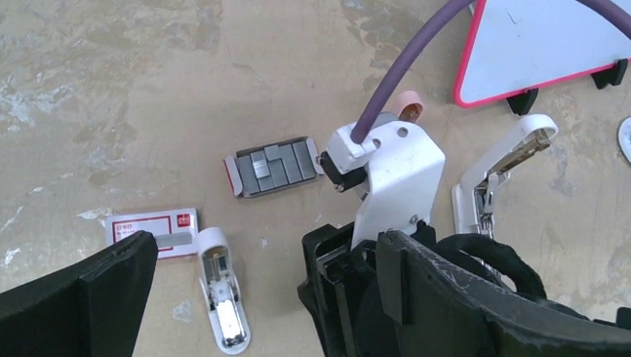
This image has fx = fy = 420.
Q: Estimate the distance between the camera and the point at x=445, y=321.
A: The point at x=445, y=321 sits about 94 mm away.
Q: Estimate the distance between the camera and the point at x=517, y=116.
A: The point at x=517, y=116 sits about 479 mm away.
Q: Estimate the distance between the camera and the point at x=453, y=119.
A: The point at x=453, y=119 sits about 449 mm away.
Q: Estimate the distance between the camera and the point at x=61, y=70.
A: The point at x=61, y=70 sits about 333 mm away.
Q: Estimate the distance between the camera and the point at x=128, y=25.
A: The point at x=128, y=25 sits about 358 mm away.
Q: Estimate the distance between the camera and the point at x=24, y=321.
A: The point at x=24, y=321 sits about 71 mm away.
